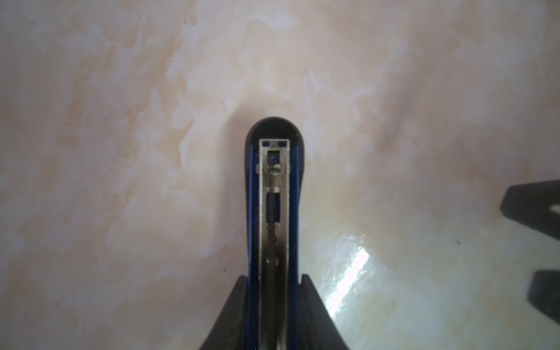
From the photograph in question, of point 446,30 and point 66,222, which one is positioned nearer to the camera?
point 66,222

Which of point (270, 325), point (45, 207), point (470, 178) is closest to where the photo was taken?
point (270, 325)

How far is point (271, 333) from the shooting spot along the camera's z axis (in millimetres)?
78

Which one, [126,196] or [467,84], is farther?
[467,84]

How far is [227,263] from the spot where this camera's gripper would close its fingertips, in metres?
0.03

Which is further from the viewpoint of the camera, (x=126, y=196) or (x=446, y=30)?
(x=446, y=30)

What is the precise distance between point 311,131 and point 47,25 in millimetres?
159

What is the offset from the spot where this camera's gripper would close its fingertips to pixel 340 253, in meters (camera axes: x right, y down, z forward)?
(0.041, -0.007, 0.022)

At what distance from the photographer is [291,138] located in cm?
9.1

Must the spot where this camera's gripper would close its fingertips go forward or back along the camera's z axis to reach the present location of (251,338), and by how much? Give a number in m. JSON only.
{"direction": "back", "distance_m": 0.017}

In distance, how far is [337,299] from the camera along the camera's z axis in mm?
114

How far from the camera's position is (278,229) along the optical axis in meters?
0.09

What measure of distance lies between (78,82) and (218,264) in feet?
0.40

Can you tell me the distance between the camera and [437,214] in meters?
0.12

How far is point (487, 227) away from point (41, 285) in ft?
0.85

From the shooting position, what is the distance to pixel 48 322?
0.323 ft

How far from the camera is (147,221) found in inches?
4.20

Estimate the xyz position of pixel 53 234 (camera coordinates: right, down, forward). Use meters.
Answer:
(-0.114, 0.029, 0.102)

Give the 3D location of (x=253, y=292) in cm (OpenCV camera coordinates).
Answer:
(-0.8, 4.6, 8.2)

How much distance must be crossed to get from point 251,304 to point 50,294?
4.20 inches

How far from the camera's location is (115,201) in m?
0.11

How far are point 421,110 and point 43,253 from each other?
0.23 meters

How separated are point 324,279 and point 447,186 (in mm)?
97

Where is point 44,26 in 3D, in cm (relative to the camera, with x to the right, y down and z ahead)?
(-12.8, -7.7, 10.9)

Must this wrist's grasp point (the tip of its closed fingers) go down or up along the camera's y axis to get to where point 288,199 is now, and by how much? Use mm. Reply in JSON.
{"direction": "up", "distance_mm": 41}

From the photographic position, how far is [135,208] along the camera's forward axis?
10.7 centimetres

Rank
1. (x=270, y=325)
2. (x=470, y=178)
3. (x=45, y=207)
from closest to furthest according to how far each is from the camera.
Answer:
(x=270, y=325) → (x=45, y=207) → (x=470, y=178)
